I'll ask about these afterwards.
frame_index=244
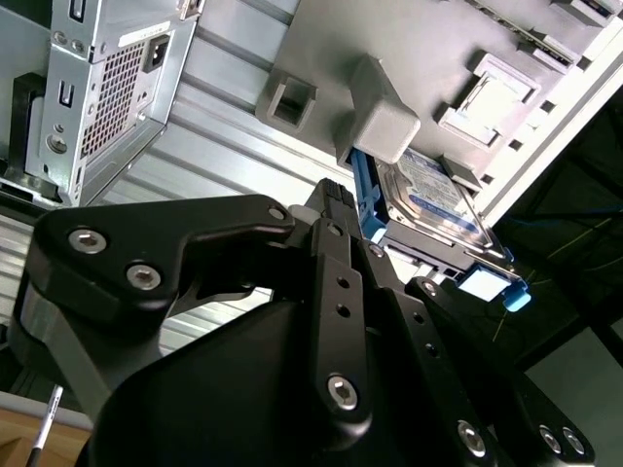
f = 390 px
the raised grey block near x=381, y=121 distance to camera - 199 millimetres
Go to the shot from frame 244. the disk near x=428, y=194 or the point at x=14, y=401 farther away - the point at x=14, y=401
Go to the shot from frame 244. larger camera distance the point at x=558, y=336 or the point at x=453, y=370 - the point at x=558, y=336
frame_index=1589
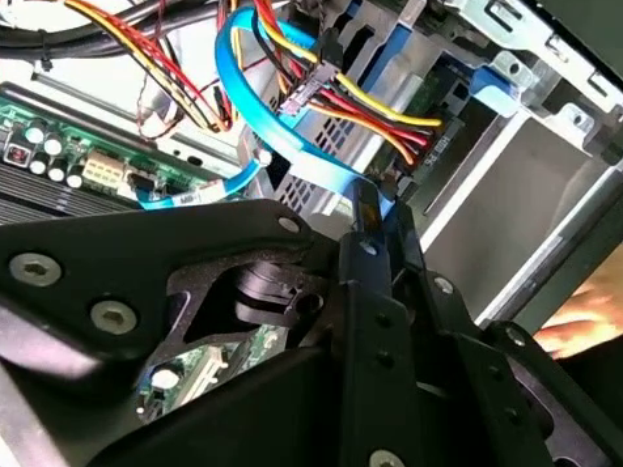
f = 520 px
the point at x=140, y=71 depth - 284 millimetres
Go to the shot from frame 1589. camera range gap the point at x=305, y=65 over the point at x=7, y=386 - 76 millimetres
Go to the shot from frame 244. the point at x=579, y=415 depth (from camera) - 1529 millimetres
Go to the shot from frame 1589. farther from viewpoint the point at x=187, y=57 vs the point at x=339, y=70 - the point at x=187, y=57
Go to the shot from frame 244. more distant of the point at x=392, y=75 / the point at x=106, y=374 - the point at x=392, y=75
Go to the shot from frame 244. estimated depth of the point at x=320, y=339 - 73 millimetres
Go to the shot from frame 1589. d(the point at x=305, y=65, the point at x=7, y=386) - 108 millimetres
